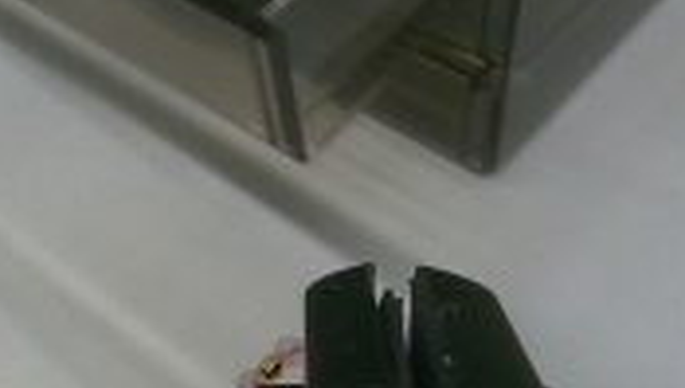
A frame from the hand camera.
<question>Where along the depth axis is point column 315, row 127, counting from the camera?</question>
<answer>15.2 centimeters</answer>
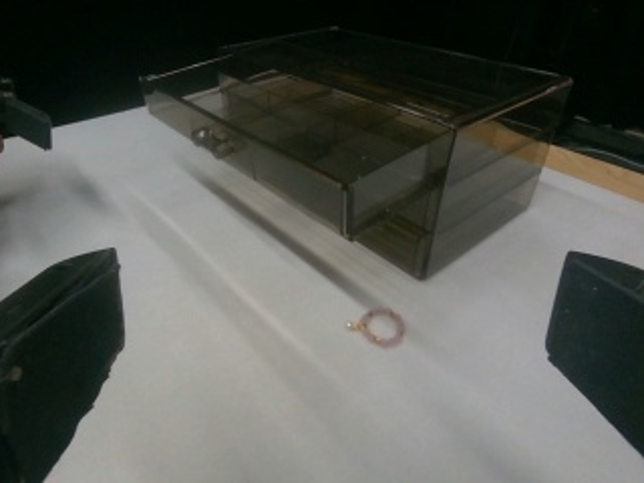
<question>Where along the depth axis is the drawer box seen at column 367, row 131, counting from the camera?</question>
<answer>26.4 centimeters</answer>
